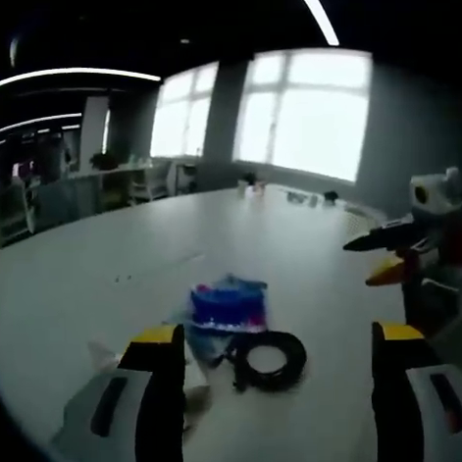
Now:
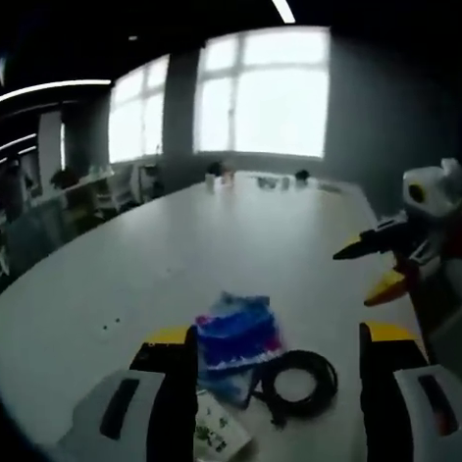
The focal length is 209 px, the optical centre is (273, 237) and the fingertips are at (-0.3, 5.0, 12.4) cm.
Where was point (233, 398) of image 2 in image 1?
[206, 355]
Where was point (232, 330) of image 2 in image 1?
[224, 299]
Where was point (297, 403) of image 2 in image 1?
[264, 374]
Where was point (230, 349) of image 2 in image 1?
[218, 314]
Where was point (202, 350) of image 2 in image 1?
[194, 309]
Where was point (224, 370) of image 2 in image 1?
[207, 329]
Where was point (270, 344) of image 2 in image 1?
[255, 320]
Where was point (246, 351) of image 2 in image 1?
[232, 320]
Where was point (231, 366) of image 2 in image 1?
[215, 328]
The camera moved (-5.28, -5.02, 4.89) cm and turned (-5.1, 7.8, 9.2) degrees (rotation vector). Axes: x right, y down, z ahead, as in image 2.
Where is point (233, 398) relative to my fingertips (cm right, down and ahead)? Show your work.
In image 1: (206, 355)
Lens distortion: too large to triangulate
Depth by eye ≈ 21.4 cm
Right of the camera ≈ -5.3 cm
Down from the camera ≈ 21.7 cm
Offset = (right, down, depth) − fingertips = (-5.3, 21.7, 21.4) − (-0.3, 5.0, 12.4) = (-5.0, 16.7, 9.0) cm
Between the fingers? no
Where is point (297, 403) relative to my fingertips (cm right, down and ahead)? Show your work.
In image 1: (264, 374)
Lens distortion: too large to triangulate
Depth by eye ≈ 21.3 cm
Right of the camera ≈ 3.2 cm
Down from the camera ≈ 22.4 cm
Offset = (right, down, depth) − fingertips = (3.2, 22.4, 21.3) − (-0.3, 5.0, 12.4) = (3.5, 17.4, 8.9) cm
Between the fingers? no
